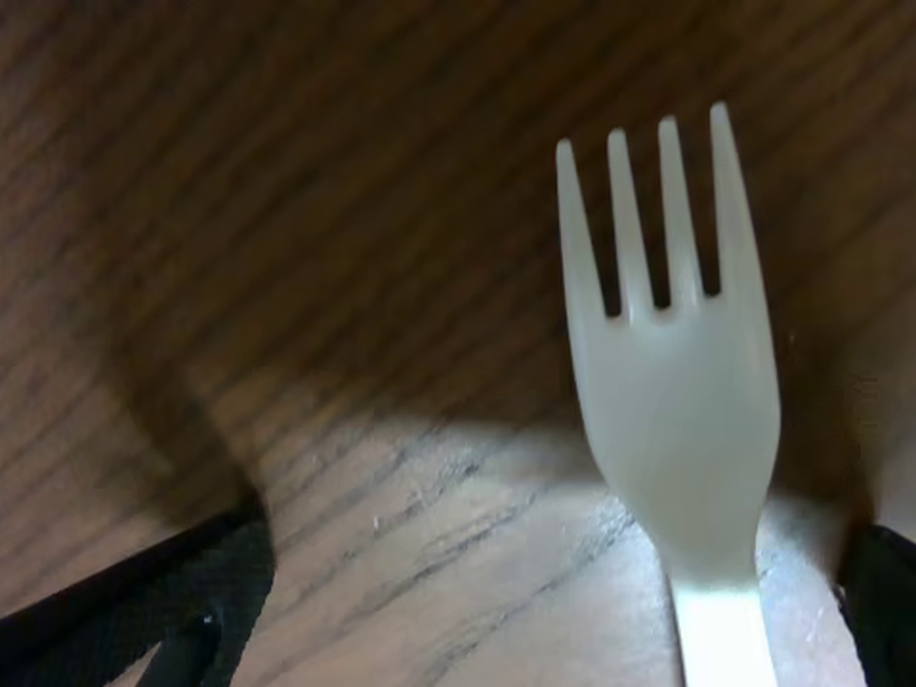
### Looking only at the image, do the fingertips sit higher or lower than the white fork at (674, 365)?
lower

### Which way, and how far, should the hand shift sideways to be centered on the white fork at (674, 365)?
1.7 centimeters to the right

